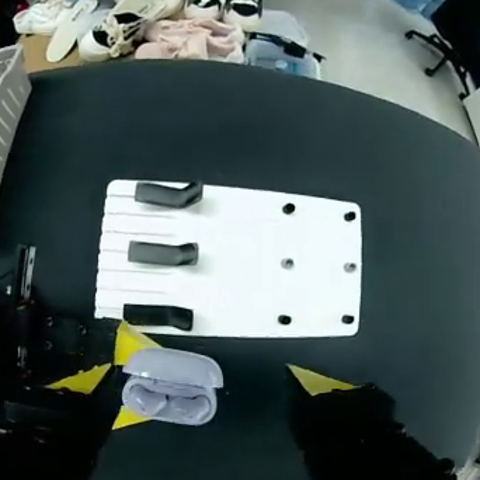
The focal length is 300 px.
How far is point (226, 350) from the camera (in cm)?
30.8
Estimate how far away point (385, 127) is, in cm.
35.0
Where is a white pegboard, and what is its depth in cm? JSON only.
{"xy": [268, 264], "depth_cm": 31.2}
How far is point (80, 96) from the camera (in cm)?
33.0
